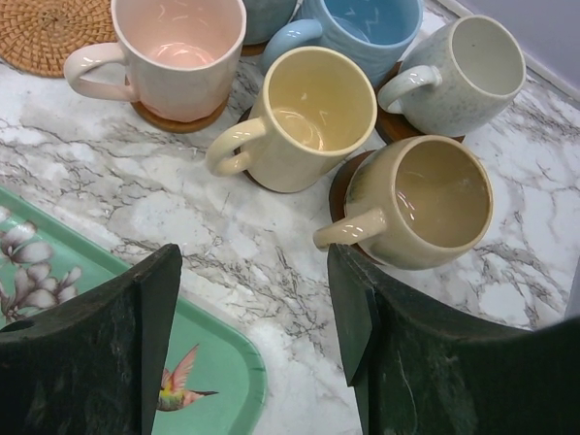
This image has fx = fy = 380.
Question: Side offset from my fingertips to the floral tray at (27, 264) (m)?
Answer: left by 0.171

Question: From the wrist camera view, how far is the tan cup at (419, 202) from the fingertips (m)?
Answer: 0.232

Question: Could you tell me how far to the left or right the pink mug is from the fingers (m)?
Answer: left by 0.062

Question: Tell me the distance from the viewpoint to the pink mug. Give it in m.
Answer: 0.295

